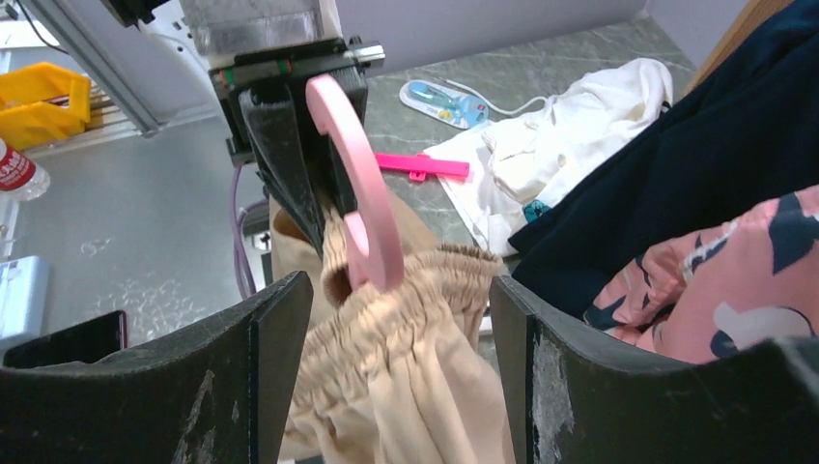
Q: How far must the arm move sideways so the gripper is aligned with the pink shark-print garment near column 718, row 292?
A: Right by 18.5 centimeters
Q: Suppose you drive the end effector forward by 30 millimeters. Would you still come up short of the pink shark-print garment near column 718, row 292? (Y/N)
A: Y
